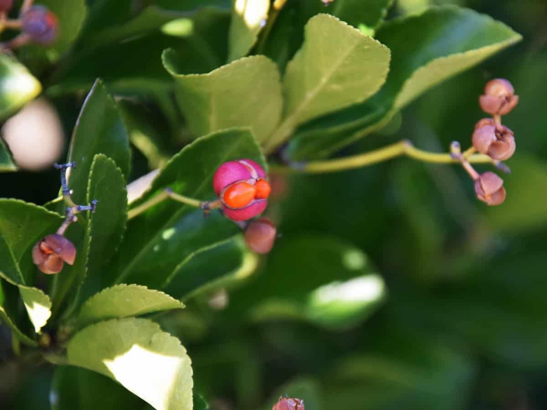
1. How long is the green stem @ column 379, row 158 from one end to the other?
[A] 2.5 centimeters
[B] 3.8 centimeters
[B] 3.8 centimeters
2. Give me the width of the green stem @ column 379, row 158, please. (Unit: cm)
0.2 centimeters
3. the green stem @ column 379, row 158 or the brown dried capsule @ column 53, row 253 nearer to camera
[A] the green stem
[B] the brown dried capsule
[B] the brown dried capsule
